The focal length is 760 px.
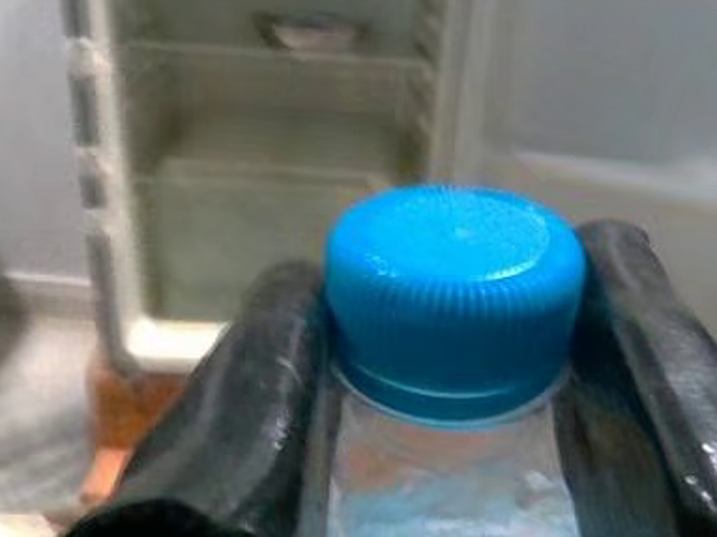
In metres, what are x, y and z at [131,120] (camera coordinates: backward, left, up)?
(-1.014, 0.307, 0.201)

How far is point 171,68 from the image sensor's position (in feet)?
3.761

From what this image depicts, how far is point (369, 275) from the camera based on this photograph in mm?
79

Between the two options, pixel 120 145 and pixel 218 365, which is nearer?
pixel 218 365

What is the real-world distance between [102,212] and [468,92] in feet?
1.606

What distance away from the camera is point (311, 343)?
0.077 m

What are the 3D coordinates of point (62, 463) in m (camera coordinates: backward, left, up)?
(-1.205, 0.466, -0.305)

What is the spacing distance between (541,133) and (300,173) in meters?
0.370

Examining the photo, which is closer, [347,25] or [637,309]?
[637,309]

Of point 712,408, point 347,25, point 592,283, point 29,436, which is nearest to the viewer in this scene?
point 712,408

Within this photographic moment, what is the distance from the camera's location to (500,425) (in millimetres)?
83

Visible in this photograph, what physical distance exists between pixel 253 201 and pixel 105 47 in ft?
0.872

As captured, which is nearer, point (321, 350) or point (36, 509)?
point (321, 350)

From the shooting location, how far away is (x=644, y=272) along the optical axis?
0.267 ft

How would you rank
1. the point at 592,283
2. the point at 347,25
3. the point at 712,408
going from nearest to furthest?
1. the point at 712,408
2. the point at 592,283
3. the point at 347,25

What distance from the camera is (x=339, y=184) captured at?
39.68 inches

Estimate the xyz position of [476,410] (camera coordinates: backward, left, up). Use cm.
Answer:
(-8.0, -1.2, -1.5)

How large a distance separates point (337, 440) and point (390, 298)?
0.019 m

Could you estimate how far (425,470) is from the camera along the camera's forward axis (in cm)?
8.8

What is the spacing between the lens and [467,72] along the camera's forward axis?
0.713m

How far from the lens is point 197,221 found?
102.8 cm

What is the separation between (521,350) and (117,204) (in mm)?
965
